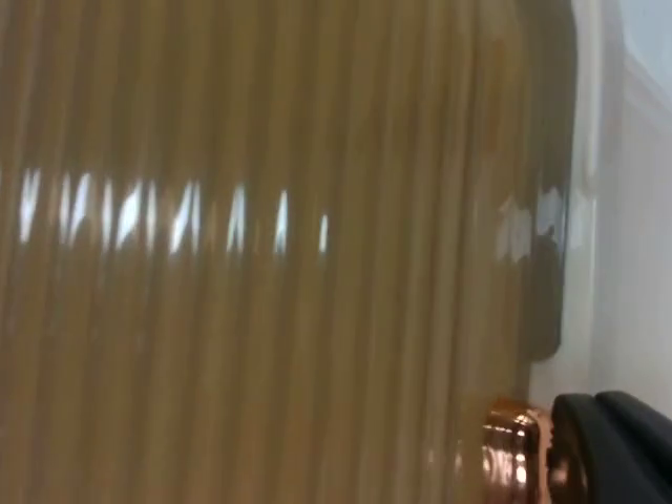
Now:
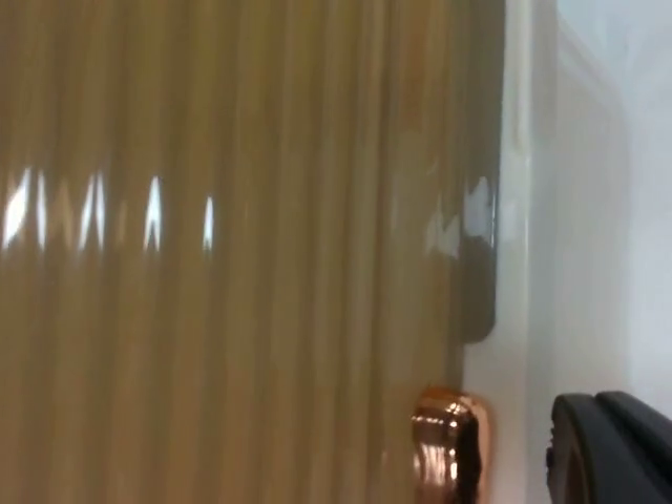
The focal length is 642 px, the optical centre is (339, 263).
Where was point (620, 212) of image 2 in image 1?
out of view
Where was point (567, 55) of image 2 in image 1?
[629, 81]
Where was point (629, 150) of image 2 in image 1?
out of view
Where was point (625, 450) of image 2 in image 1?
on the gripper
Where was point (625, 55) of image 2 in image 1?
out of view
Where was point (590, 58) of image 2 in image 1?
[652, 84]
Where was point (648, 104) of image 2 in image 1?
out of view
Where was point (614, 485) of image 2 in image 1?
on the gripper
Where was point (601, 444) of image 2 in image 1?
on the gripper
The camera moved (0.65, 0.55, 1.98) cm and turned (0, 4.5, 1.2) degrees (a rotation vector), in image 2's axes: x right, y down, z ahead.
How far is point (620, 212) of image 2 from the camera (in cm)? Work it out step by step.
Same point in image 1: out of view, so can't triangulate
Depth ≈ 24.3 cm
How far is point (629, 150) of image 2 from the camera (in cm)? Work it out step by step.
Same point in image 1: out of view, so can't triangulate
Depth ≈ 24.4 cm
